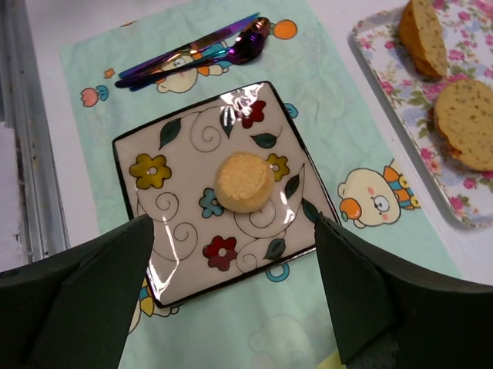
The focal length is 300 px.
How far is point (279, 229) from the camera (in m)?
0.327
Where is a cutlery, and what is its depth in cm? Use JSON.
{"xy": [248, 47], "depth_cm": 38.9}
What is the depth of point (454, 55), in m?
0.382
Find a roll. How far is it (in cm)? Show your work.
Position in the image: (244, 181)
Edge pixels: (235, 212), (253, 153)
Size in pixels = √((253 − 235)² + (212 − 153)²) = 62 px
Real size ≈ 6.5 cm
Depth = focal length × real size ÷ size in pixels = 300 × 6.5 ÷ 62 = 31.5 cm
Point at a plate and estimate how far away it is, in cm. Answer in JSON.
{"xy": [127, 150], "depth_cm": 36.4}
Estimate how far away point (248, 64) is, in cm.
40.4
